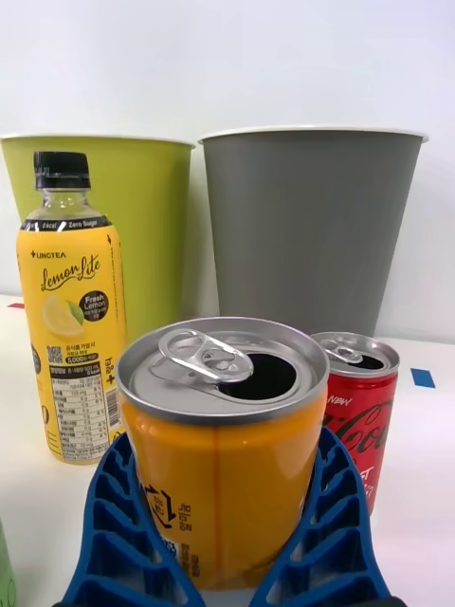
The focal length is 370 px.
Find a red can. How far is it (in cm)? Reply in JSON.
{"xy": [358, 413], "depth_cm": 18.6}
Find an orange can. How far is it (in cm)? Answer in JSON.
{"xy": [223, 436], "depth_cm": 8.6}
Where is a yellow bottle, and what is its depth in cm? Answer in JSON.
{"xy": [72, 308], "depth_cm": 22.5}
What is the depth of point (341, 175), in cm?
27.5
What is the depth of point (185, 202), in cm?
42.5
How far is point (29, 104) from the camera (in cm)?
49.8
